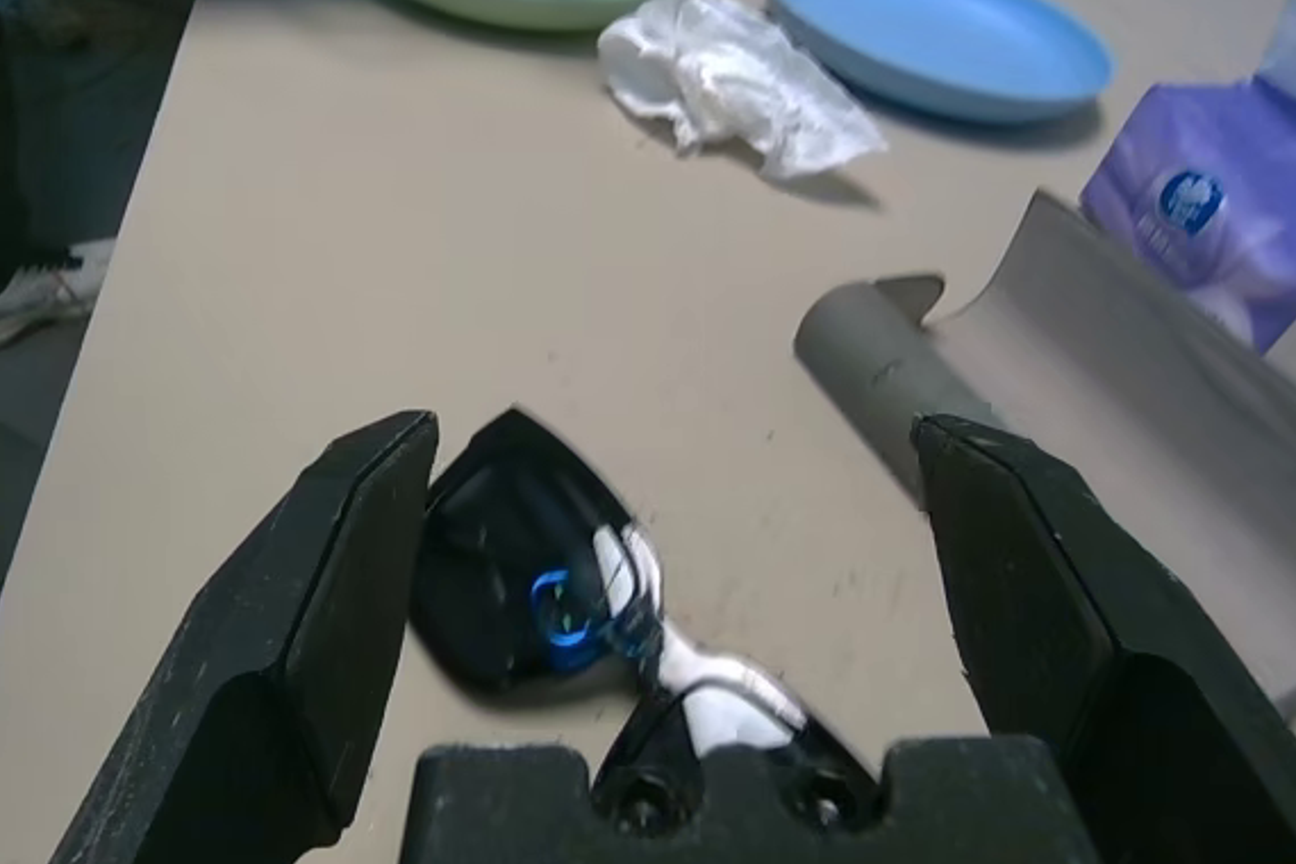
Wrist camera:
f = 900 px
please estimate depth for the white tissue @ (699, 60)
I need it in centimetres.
~36.0 cm
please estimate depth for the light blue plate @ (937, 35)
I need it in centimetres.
~50.0 cm
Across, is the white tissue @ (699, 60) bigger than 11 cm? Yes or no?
no
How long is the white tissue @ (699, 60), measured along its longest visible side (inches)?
~4.1 in
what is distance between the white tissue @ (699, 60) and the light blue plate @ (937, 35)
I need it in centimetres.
~21.6 cm
